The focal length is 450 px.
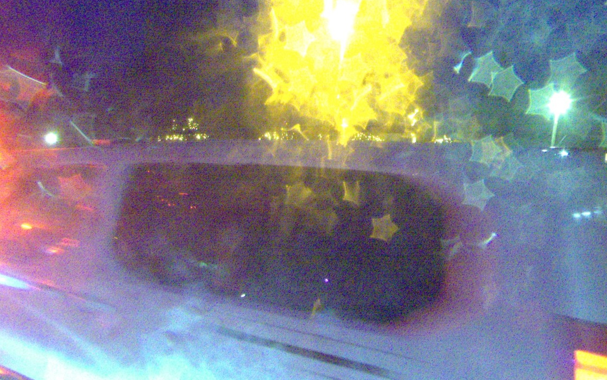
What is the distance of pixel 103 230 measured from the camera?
6.98ft

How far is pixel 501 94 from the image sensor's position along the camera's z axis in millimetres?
1293

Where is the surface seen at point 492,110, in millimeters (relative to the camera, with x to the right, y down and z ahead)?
(541, -217, 1305)

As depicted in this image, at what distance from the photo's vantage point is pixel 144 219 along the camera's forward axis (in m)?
2.07

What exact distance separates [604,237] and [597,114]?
360 millimetres

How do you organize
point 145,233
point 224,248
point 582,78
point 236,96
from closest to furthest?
point 582,78, point 236,96, point 145,233, point 224,248

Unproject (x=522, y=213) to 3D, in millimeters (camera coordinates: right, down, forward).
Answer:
(544, 58, 1113)

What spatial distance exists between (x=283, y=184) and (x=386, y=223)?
0.45 meters

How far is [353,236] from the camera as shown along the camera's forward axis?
1.47 meters

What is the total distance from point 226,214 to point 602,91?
124cm

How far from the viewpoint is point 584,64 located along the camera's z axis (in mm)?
1242

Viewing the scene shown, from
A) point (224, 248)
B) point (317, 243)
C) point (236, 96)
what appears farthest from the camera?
point (224, 248)

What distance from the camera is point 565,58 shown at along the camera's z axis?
1.22 m

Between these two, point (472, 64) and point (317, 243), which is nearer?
point (472, 64)

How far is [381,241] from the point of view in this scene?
4.48ft

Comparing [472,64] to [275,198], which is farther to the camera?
[275,198]

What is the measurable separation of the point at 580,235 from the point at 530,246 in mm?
113

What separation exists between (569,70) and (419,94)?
0.41 meters

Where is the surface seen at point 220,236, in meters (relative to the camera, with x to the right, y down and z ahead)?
(-0.37, 0.20, 2.02)

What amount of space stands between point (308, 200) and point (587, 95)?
0.93 metres

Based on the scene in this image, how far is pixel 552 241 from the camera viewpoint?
121 centimetres

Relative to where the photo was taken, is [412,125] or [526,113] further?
[412,125]

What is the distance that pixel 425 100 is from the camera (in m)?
1.47
